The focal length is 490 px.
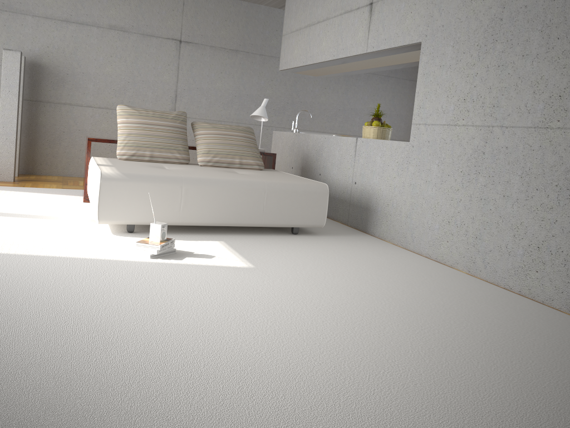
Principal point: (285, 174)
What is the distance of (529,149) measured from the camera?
3508 mm

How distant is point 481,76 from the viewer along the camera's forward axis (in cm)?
396

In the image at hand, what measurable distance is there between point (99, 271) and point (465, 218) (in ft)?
9.22

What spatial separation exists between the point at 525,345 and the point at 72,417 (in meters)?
2.16

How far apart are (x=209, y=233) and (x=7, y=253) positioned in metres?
1.68

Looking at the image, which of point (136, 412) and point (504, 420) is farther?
point (504, 420)

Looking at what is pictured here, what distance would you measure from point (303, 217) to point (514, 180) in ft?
6.31

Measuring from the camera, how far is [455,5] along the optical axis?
427 centimetres

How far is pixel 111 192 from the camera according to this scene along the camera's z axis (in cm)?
401

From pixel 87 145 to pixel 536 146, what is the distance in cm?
438

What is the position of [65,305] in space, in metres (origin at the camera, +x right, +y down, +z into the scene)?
(-1.10, 0.66, 2.46)

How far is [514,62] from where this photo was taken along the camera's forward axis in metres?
3.67

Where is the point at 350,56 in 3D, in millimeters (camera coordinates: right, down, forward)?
(780, -1401, 5822)

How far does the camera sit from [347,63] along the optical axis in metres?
6.35

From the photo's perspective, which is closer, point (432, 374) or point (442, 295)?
point (432, 374)

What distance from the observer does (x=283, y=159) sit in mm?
7441

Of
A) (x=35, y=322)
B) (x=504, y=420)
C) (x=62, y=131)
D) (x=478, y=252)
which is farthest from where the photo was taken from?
(x=62, y=131)

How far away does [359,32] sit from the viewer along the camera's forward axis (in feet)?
18.6

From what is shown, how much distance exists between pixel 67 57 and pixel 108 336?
626cm

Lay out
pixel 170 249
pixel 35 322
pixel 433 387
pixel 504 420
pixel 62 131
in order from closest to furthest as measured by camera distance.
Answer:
1. pixel 504 420
2. pixel 433 387
3. pixel 35 322
4. pixel 170 249
5. pixel 62 131

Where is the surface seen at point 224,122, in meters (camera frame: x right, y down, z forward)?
(-1.04, -0.89, 8.45)

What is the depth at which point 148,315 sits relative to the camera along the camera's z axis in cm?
245

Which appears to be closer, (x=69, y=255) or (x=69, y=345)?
(x=69, y=345)
